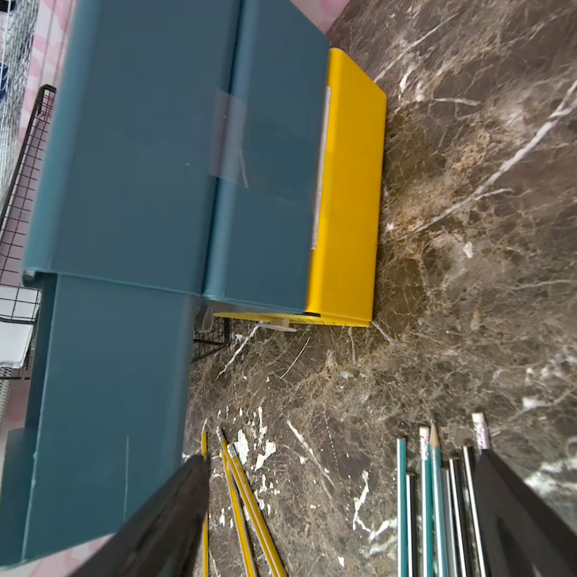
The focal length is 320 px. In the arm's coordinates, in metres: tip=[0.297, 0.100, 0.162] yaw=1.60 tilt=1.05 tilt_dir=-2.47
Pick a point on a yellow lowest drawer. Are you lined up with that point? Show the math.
Yellow lowest drawer: at (343, 265)
Where the gripper would land if lowered vertically: (518, 435)
Offset right in the picture ≈ -0.092 m
Offset up in the picture ≈ 0.112 m
Picture right, in the arm's axes = (cos(yaw), sin(yaw)) = (cos(1.60), sin(1.60)) = (-0.029, 1.000)
Picture up, in the arm's axes = (-sin(yaw), cos(yaw)) = (-1.000, -0.029)
Move = offset right * picture right + offset up * picture up = -0.092 * (-0.029, 1.000) + 0.112 * (-1.000, -0.029) = (-0.109, -0.095) m
New position = tip + move = (0.297, 0.100) + (-0.109, -0.095) = (0.188, 0.005) m
Length of the move = sqrt((-0.109)^2 + (-0.095)^2) = 0.145 m
Lined up (within 0.02 m)? 0.145 >= 0.02, so no
